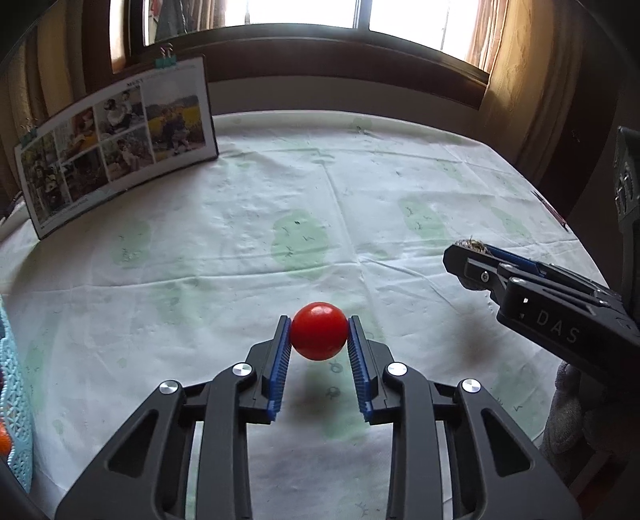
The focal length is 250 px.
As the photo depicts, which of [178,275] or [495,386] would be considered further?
[178,275]

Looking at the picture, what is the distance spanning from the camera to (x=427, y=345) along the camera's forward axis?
14.0 cm

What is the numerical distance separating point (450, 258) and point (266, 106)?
2.014 feet

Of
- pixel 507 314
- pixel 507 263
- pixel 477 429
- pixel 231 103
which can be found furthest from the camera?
pixel 231 103

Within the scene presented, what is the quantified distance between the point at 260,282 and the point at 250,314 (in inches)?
0.98

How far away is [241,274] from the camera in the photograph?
6.50 inches

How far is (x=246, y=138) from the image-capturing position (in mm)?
308

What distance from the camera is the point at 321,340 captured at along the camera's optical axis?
107mm

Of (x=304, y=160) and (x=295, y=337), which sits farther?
(x=304, y=160)

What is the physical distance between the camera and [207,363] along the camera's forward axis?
122 millimetres

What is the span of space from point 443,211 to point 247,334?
0.735 ft

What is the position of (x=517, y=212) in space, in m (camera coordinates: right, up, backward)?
(0.292, 0.073, -0.266)

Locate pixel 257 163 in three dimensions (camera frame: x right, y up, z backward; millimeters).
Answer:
(-70, 114, -263)

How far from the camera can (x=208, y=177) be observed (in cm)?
24.2

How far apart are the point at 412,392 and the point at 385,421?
0.013 m

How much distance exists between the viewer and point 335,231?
20.0cm

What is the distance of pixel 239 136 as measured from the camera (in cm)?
31.1

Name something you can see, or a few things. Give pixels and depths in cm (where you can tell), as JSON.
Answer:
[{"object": "clipped photo board", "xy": [116, 144]}, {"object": "red tomato", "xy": [319, 331], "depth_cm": 10.7}]
